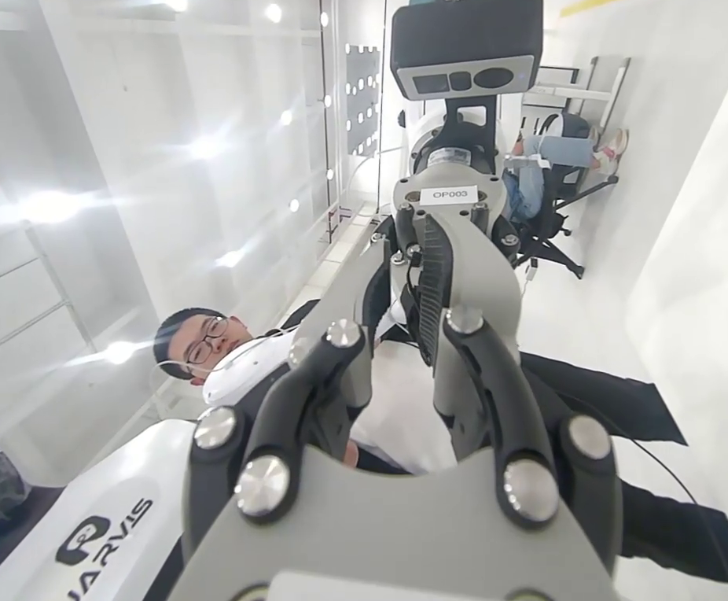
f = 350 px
The surface at [10, 331] is at a depth of 3.7 metres.
The surface at [104, 169] sits 3.7 metres from the camera.
The camera sees the surface at [291, 111] at a depth of 5.7 metres.
